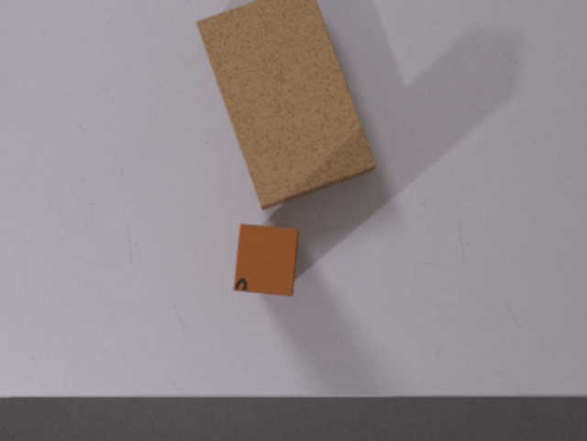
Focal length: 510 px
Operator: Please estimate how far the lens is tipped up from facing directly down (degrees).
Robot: 3 degrees
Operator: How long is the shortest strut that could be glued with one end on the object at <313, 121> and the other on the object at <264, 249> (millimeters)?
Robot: 14 millimetres
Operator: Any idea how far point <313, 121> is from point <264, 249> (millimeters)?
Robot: 115 millimetres
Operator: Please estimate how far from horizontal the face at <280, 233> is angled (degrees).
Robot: 2 degrees
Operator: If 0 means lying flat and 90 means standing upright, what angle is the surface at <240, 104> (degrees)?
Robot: 0 degrees
